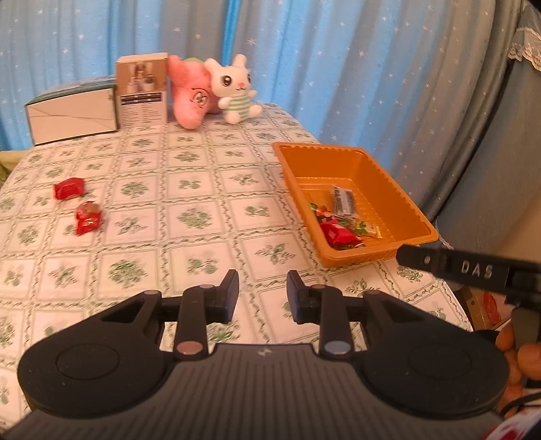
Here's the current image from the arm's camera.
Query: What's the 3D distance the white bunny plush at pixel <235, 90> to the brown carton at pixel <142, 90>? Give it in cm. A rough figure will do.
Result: approximately 24 centimetres
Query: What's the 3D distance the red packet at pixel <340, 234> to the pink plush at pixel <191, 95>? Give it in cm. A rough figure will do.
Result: approximately 52 centimetres
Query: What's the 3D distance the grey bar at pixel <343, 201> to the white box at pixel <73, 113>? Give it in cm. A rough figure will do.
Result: approximately 67 centimetres
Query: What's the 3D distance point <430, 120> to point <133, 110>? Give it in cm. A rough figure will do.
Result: approximately 117 centimetres
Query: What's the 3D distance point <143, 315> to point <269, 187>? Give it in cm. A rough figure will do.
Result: approximately 41 centimetres
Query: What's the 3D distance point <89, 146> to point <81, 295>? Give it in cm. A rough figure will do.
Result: approximately 41 centimetres
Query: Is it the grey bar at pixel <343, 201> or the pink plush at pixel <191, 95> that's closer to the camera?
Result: the grey bar
